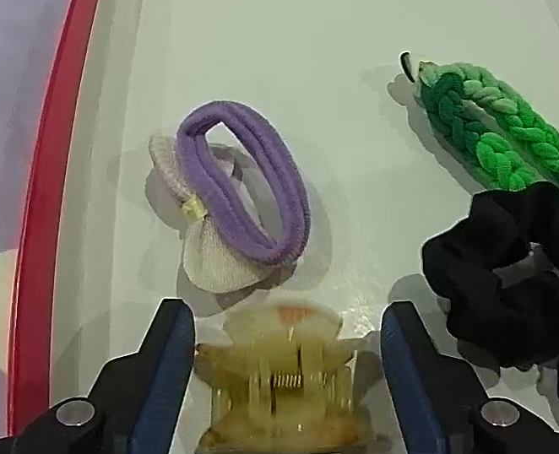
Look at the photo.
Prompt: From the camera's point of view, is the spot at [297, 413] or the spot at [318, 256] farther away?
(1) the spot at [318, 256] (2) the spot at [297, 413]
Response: 1

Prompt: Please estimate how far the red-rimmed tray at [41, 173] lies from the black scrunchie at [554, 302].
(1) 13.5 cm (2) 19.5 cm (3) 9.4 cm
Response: 1

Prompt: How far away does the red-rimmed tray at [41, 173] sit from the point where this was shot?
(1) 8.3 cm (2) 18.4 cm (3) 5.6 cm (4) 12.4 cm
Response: 4

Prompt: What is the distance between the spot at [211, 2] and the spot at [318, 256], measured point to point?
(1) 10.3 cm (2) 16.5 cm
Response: 1

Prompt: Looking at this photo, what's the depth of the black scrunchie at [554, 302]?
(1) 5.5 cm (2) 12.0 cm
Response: 2

